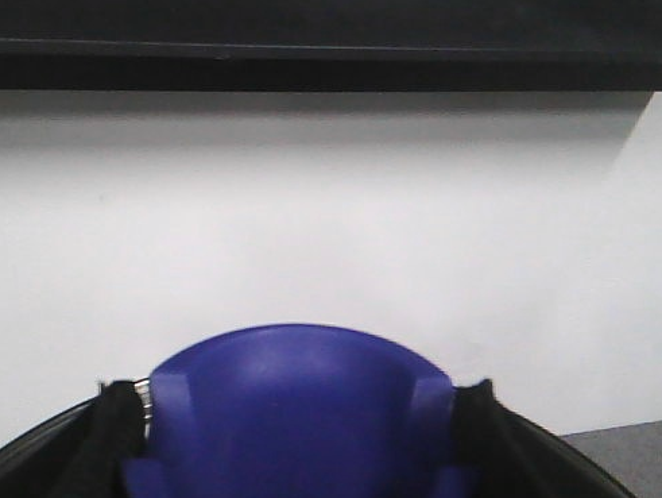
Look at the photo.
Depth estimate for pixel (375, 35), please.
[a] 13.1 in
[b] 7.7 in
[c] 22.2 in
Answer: [a]
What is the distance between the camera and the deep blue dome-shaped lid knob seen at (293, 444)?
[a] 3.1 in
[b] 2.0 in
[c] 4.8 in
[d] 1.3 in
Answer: [c]
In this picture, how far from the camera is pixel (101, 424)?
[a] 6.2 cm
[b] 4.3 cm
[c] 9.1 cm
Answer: [c]
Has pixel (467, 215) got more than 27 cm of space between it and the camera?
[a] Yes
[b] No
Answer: [a]
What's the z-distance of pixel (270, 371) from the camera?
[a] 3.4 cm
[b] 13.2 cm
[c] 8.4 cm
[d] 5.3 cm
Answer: [b]
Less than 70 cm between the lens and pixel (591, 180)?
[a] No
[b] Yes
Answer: [b]
